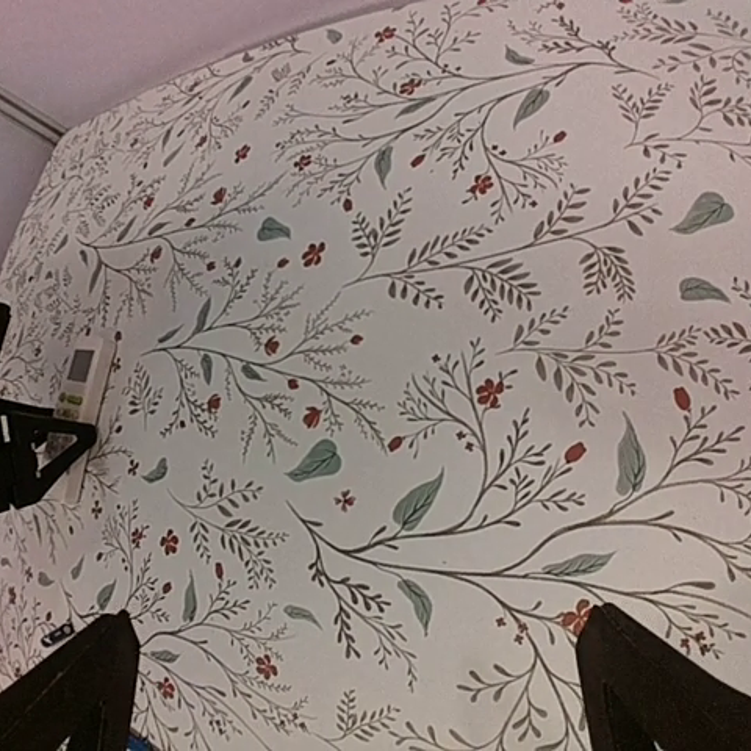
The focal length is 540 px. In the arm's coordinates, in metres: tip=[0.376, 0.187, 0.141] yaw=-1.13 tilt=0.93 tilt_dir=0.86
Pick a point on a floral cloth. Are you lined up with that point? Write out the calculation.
Floral cloth: pixel (463, 285)
Where the gripper would land if lowered vertically: (511, 605)
Error right in the picture ≈ -0.006 m
Error up in the picture ≈ 0.150 m
Picture right, in the arm's axes = (cos(yaw), sin(yaw)) = (cos(-1.13), sin(-1.13)) = (0.427, -0.904)
Picture up, in the arm's axes = (-sin(yaw), cos(yaw)) = (0.904, 0.427)
Move = error right × picture right + error up × picture up = -0.006 × (0.427, -0.904) + 0.150 × (0.904, 0.427) = (0.133, 0.069) m
Target = tip + move = (0.376, 0.187) + (0.133, 0.069) = (0.509, 0.256) m
Distance to move = √(0.133² + 0.069²) = 0.150 m
Lined up (within 0.02 m)? 0.150 ≥ 0.02, so no
